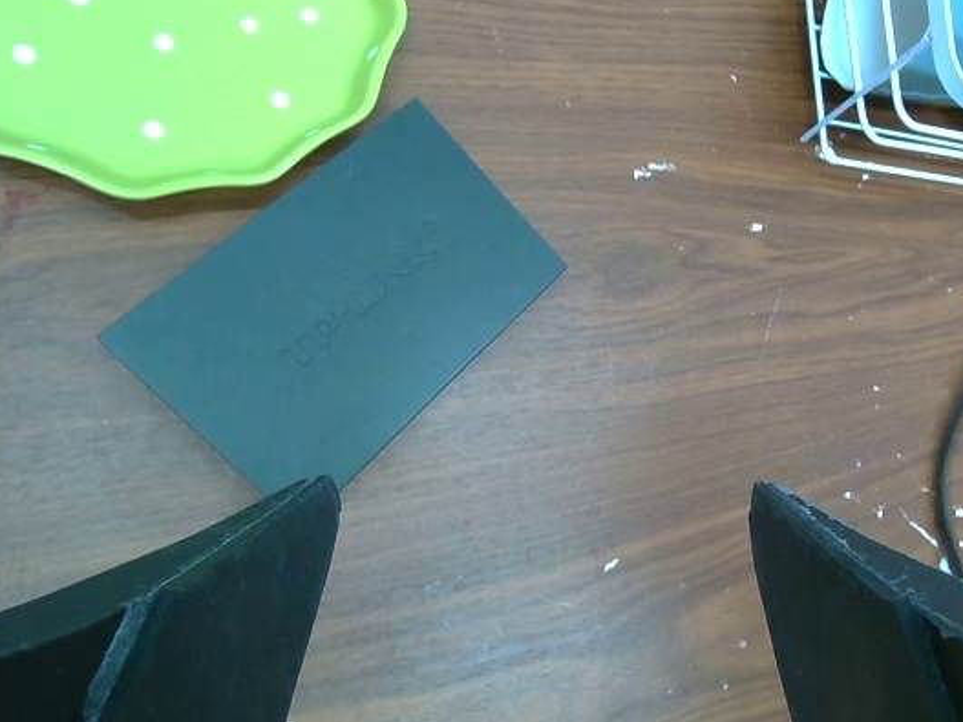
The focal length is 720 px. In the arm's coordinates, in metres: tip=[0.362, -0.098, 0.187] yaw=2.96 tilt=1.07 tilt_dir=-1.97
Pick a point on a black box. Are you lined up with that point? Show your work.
Black box: pixel (338, 326)
Where the gripper would land if lowered straight down: (405, 500)
Error right in the image ≈ -0.033 m
Error up in the image ≈ 0.068 m
Image right, in the arm's axes = (cos(yaw), sin(yaw)) = (cos(2.96), sin(2.96)) = (-0.984, 0.181)
Image up, in the arm's axes = (-sin(yaw), cos(yaw)) = (-0.181, -0.984)
Move = error right * image right + error up * image up = -0.033 * (-0.984, 0.181) + 0.068 * (-0.181, -0.984) = (0.020, -0.073) m
New position = tip + move = (0.362, -0.098) + (0.020, -0.073) = (0.382, -0.171) m
Distance to move = sqrt(0.020^2 + (-0.073)^2) = 0.076 m
Lined up (within 0.02 m)? 0.076 >= 0.02, so no
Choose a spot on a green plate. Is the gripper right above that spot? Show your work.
Green plate: pixel (169, 41)
Where the gripper would land if lowered straight down: (405, 500)
Error right in the image ≈ -0.106 m
Error up in the image ≈ 0.182 m
Image right, in the arm's axes = (cos(yaw), sin(yaw)) = (cos(2.96), sin(2.96)) = (-0.984, 0.181)
Image up, in the arm's axes = (-sin(yaw), cos(yaw)) = (-0.181, -0.984)
Move = error right * image right + error up * image up = -0.106 * (-0.984, 0.181) + 0.182 * (-0.181, -0.984) = (0.071, -0.198) m
New position = tip + move = (0.362, -0.098) + (0.071, -0.198) = (0.433, -0.296) m
Distance to move = sqrt(0.071^2 + (-0.198)^2) = 0.210 m
Lined up (within 0.02 m)? 0.210 >= 0.02, so no
